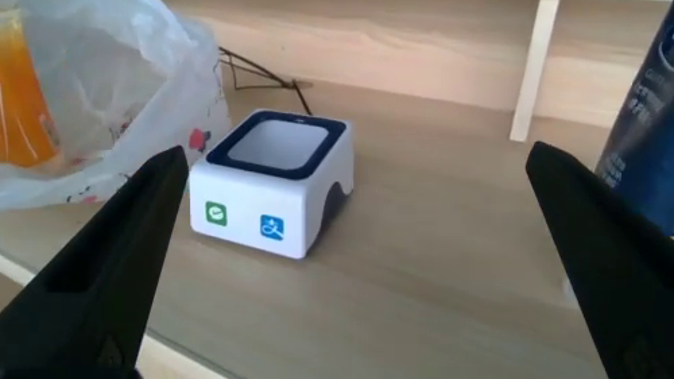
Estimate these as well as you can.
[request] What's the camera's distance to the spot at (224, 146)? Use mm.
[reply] about 351 millimeters
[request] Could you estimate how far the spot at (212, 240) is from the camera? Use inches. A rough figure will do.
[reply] about 14 inches
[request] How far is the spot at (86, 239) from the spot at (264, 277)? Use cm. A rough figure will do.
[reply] about 23 centimeters
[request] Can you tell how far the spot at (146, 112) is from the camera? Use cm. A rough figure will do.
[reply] about 36 centimeters
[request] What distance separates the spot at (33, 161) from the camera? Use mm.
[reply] about 408 millimeters
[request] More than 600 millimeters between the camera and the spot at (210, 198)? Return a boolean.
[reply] false
